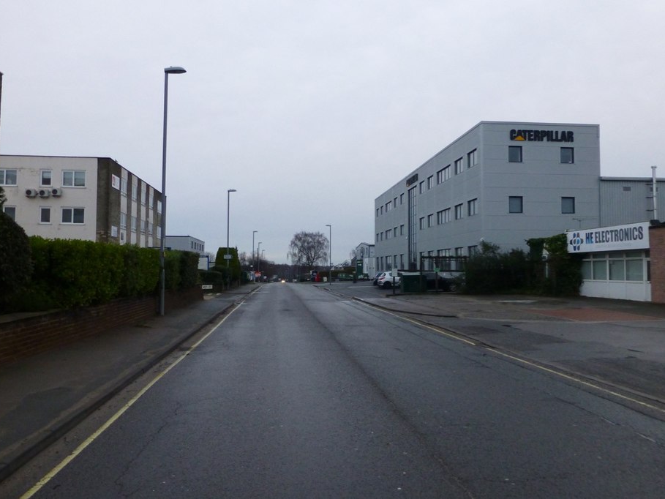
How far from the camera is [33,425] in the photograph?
6.45 meters

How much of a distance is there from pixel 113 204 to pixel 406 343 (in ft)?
137

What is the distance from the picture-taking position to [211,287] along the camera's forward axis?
42.2 meters

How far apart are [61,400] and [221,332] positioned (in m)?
9.69

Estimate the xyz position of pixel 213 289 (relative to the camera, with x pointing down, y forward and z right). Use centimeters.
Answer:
(297, 4475, -887)

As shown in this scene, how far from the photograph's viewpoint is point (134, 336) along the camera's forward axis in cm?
1485

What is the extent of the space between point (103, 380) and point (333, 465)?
504cm

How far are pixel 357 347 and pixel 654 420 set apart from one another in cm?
734

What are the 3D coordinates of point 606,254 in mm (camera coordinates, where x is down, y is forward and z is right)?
(247, 31206, 14117)

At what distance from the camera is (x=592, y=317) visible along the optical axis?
846 inches

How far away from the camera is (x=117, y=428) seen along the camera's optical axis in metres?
6.74

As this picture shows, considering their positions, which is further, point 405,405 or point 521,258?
point 521,258

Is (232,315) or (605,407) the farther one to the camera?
(232,315)

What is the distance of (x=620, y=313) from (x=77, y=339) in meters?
18.9

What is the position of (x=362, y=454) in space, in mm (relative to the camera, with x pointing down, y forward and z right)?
(1941, 5725, 284)

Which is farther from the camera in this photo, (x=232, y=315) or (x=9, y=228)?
(x=232, y=315)

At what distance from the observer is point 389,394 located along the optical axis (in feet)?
27.9

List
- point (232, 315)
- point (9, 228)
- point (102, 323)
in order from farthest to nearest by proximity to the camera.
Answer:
point (232, 315), point (102, 323), point (9, 228)

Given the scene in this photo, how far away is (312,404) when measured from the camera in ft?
25.7

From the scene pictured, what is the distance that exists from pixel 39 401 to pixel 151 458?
2775mm

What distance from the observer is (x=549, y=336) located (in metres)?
16.1

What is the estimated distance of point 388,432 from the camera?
650cm

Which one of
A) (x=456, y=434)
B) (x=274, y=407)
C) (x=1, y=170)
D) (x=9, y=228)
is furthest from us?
(x=1, y=170)
